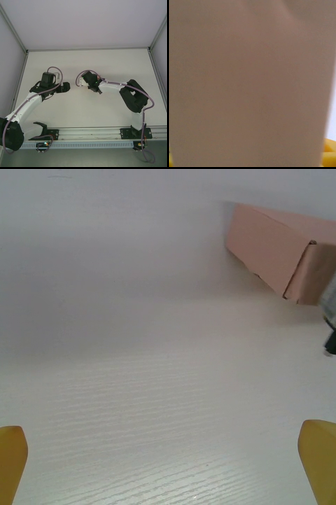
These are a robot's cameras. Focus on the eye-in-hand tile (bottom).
Input: Robot, how far are your fingertips from the paper box near [277, 247]?
Output: approx. 0.152 m
